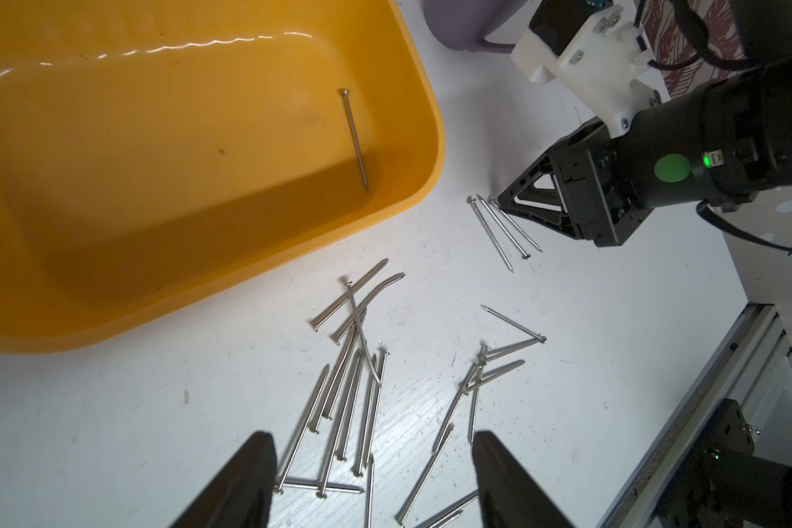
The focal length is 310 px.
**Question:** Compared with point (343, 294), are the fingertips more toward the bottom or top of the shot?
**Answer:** Bottom.

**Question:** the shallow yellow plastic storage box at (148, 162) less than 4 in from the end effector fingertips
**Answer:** No.

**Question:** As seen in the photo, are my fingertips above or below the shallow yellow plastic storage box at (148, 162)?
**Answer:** Below.

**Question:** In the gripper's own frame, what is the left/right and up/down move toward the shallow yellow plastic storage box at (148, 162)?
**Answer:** 5.4 in left, 2.2 in up.

